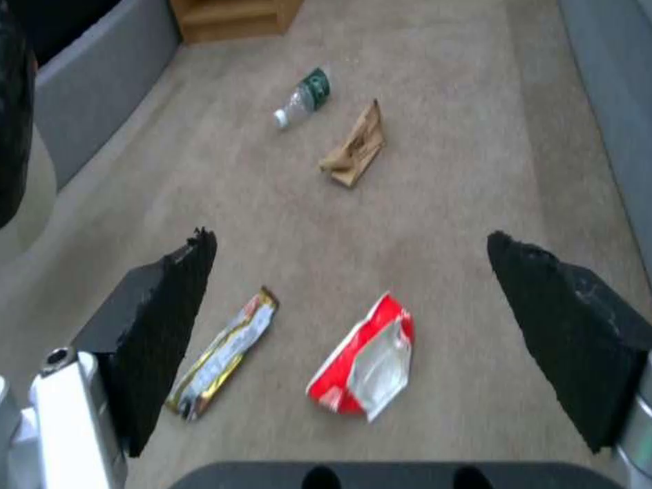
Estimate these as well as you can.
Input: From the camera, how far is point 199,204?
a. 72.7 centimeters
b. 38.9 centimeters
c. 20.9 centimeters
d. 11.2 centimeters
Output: a.
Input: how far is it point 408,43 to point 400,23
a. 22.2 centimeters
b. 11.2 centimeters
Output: b.
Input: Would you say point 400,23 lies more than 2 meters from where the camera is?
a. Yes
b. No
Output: b.
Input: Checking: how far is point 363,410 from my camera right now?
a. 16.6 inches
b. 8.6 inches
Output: a.
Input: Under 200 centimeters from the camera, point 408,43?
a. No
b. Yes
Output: b.
